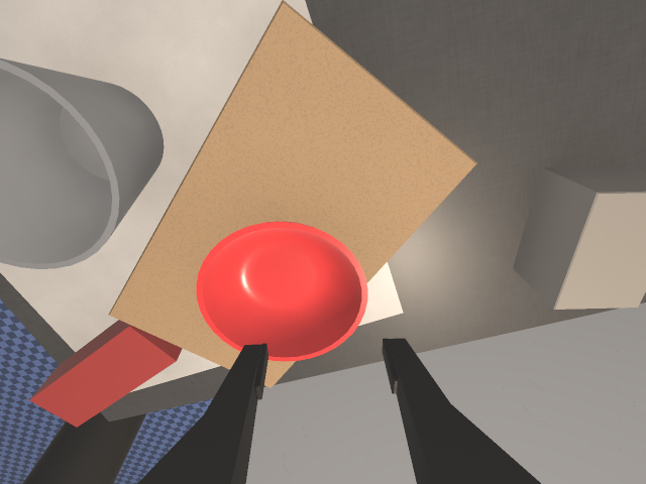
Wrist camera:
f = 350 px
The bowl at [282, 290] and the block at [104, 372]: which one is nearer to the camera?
the bowl
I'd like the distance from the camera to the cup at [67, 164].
215 millimeters
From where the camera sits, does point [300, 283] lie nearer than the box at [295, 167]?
nope
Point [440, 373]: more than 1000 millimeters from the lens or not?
nope
